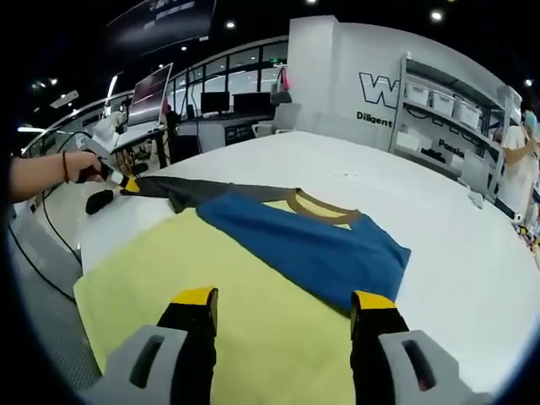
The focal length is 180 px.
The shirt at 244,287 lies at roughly 6.7 inches from the camera.
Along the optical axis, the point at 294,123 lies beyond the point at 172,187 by 65.8 inches.
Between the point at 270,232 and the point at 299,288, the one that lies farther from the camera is the point at 270,232.
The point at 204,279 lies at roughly 6.8 inches from the camera.
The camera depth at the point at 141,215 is 10.3 inches.
